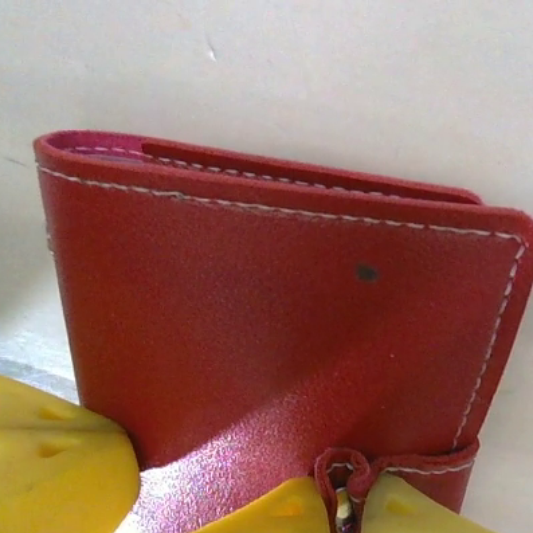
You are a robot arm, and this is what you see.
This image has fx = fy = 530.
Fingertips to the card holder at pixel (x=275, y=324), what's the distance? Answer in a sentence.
The distance separating the card holder at pixel (x=275, y=324) from the fingertips is 3.7 cm.
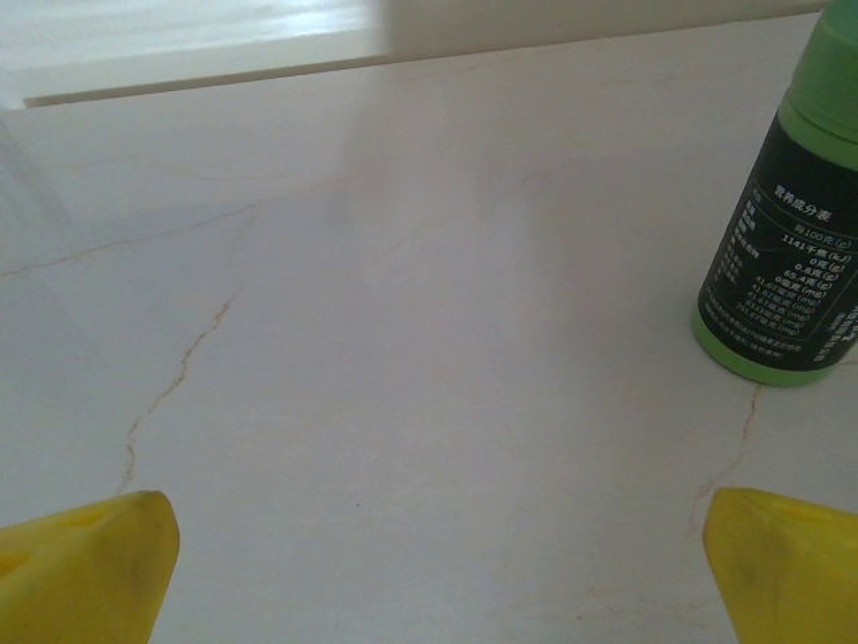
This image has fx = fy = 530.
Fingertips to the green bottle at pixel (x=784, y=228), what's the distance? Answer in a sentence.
The distance separating the green bottle at pixel (x=784, y=228) from the fingertips is 12.2 cm.
